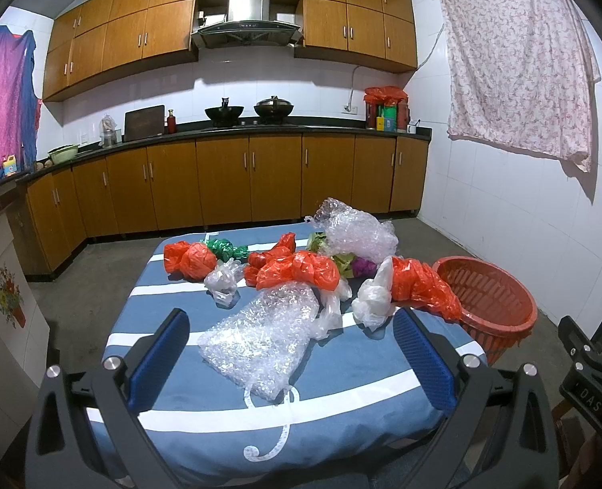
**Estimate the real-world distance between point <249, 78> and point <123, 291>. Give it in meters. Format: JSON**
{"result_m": 1.95}

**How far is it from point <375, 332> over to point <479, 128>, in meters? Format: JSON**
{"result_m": 1.73}

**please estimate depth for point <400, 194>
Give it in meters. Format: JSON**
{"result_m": 2.00}

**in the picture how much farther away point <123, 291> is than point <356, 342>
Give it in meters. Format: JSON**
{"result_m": 0.82}

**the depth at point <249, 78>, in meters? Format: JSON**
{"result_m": 1.78}

